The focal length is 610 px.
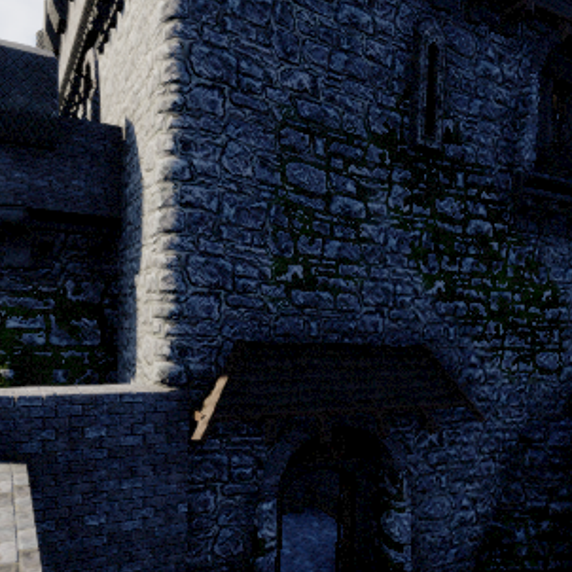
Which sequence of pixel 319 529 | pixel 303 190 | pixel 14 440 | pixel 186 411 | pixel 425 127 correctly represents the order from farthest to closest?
pixel 319 529 → pixel 425 127 → pixel 303 190 → pixel 186 411 → pixel 14 440

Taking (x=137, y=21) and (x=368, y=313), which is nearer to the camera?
(x=368, y=313)

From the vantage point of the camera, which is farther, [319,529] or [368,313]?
[319,529]

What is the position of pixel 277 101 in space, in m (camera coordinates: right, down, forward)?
(-0.02, -3.38, 12.15)

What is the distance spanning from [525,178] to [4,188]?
11460 mm

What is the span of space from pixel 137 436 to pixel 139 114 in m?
6.57

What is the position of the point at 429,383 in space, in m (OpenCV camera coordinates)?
(3.16, 2.14, 12.77)

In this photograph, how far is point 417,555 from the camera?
43.3ft

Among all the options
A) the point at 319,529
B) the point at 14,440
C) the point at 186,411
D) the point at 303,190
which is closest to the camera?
the point at 14,440

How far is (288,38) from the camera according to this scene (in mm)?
12270

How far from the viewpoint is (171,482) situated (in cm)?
1110

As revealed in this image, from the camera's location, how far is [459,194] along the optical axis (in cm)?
1377

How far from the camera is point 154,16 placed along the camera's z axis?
12.4 meters

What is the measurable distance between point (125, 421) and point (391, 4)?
9.74 m

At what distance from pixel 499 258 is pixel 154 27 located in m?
8.57

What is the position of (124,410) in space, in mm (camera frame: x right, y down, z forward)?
(-2640, 2170, 10863)

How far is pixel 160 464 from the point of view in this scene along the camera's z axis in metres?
11.0

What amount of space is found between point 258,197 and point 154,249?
212cm

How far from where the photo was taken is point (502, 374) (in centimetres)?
1423

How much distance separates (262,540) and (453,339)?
6106mm

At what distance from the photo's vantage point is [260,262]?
11951mm

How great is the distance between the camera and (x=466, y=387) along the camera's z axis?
13800 millimetres

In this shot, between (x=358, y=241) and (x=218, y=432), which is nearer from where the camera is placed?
(x=218, y=432)
